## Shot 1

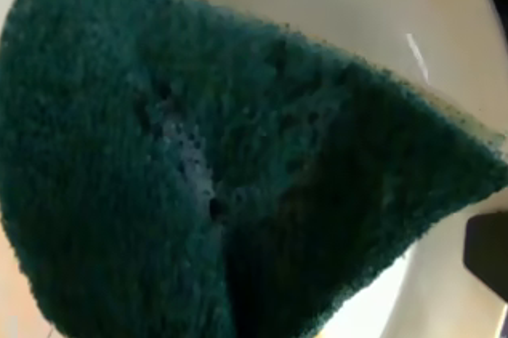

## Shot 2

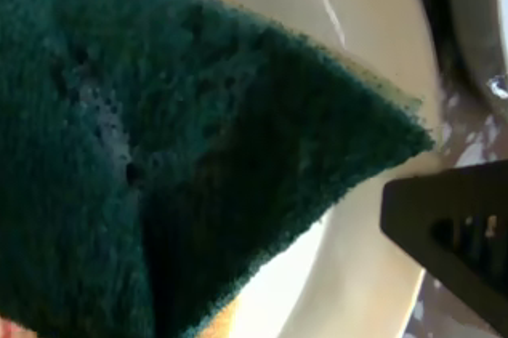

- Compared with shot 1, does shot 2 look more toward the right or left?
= right
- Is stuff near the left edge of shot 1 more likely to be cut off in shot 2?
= yes
